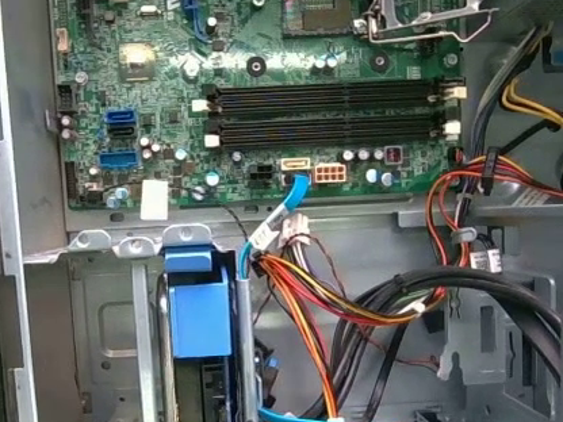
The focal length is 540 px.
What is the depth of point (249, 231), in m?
0.34
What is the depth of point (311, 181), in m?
0.33
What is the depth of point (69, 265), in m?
0.35
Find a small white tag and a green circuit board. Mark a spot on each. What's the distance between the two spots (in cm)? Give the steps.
Small white tag: at (154, 190), depth ≈ 28.3 cm
Green circuit board: at (140, 54), depth ≈ 32.8 cm
Gap across the image ≈ 9.1 cm
Depth gap = 32.8 - 28.3 = 4.5 cm
Distance = √(gap across the image² + depth gap²) = √(9.1² + 4.5²) = 10.2 cm
